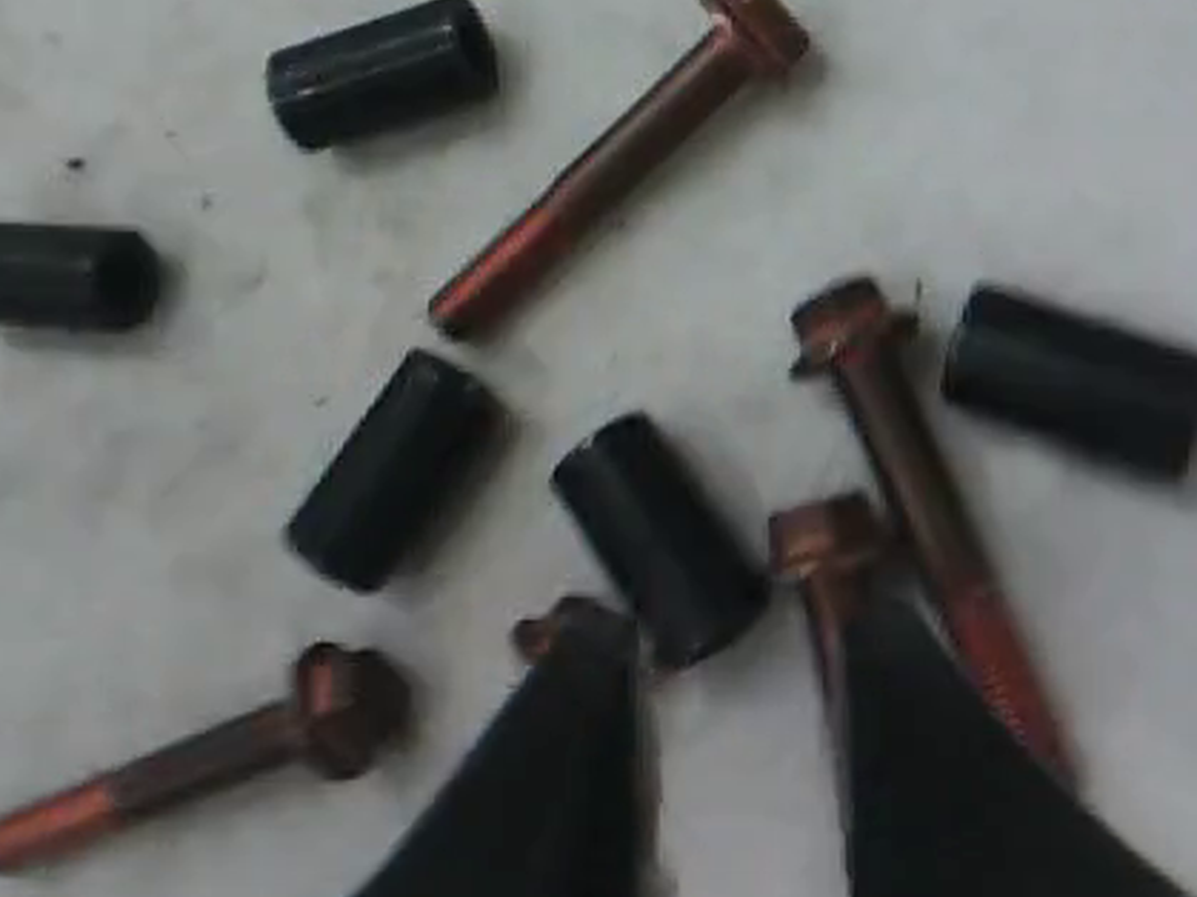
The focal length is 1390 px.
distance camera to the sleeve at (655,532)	20.2 centimetres
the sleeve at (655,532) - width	1.8 centimetres
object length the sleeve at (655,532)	3.7 centimetres
